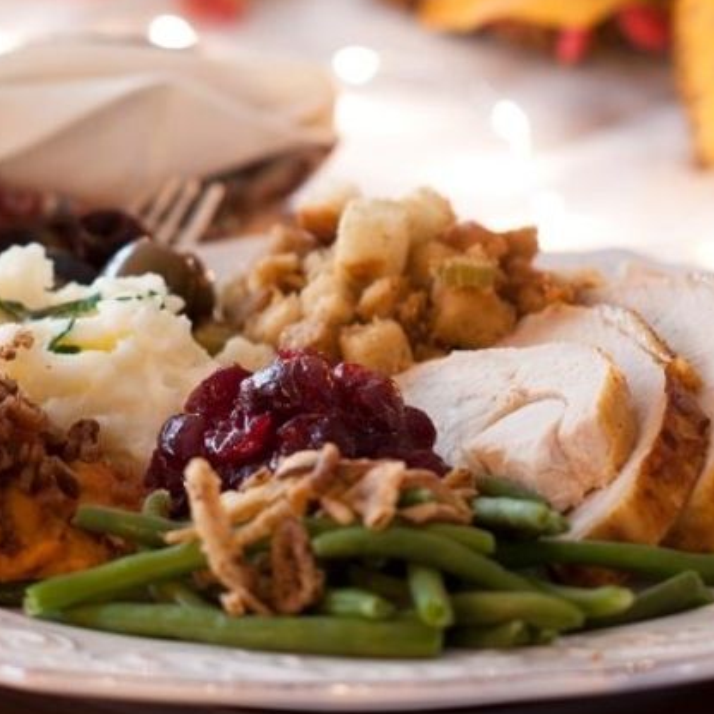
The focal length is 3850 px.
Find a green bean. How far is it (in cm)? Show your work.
Location: (261, 632)
Endpoints: (43, 615), (441, 644)
Apparent size = sqrt((441 - 43)^2 + (644 - 615)^2) = 399 px
Actual size ≈ 7.5 cm
Distance from the camera = focal length * actual size / apparent size = 3850 * 7.5 / 399 = 72.4 cm
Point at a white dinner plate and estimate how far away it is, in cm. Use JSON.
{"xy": [203, 675], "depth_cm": 71.8}
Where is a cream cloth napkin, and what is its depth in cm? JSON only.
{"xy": [122, 114], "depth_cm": 95.0}
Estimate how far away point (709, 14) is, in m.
1.08
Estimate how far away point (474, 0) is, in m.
1.16
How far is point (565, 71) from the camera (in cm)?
117.5
